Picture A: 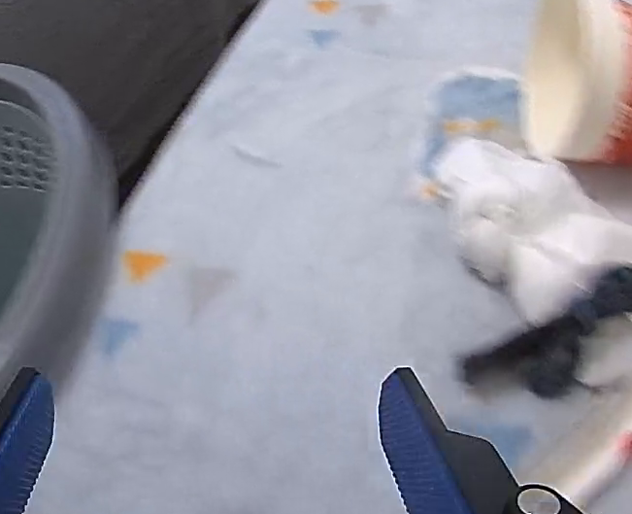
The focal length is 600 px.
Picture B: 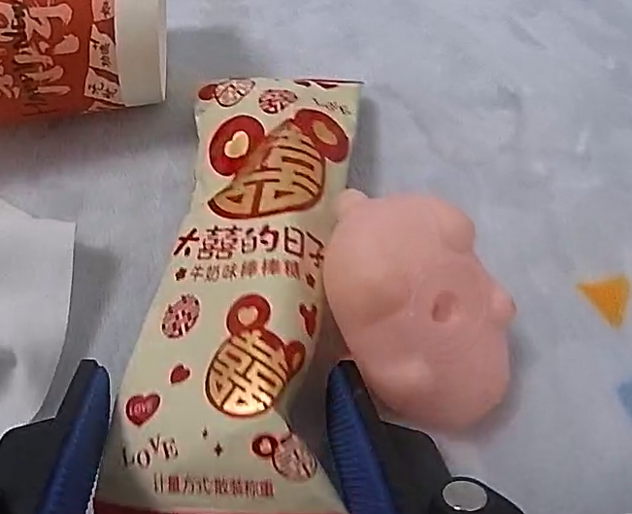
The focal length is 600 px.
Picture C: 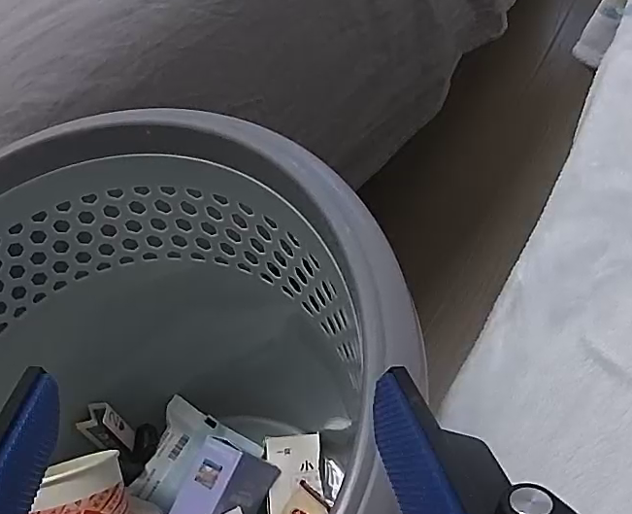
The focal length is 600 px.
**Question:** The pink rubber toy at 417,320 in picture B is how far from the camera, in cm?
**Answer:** About 10.9 cm.

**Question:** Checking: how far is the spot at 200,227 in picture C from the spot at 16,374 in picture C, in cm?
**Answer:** Close to 14.7 cm.

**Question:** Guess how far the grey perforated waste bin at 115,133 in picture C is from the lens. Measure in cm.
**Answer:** 25.2 cm or so.

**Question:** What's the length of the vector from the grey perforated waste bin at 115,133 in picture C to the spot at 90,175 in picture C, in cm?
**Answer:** Close to 3.0 cm.

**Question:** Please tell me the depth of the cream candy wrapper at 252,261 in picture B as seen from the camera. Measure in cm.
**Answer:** Around 11.7 cm.

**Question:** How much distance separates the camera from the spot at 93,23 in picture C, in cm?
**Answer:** Maybe 32.6 cm.

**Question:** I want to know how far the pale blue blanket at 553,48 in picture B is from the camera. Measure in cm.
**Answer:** It's 19.3 cm away.

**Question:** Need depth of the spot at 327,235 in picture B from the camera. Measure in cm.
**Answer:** 12.5 cm, roughly.

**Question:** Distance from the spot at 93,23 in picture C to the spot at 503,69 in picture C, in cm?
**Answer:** I get 71.2 cm.

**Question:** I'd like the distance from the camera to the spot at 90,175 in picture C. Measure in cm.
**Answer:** Around 26.9 cm.

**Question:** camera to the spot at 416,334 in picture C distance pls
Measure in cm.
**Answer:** Its depth is about 16.9 cm.

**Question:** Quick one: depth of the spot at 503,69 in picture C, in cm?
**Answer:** About 87.2 cm.

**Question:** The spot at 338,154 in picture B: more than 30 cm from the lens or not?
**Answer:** no

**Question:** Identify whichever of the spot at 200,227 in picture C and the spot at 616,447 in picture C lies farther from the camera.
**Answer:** I'd go with the spot at 200,227 in picture C.

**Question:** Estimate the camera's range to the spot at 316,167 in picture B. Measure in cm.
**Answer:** 13.4 cm or so.

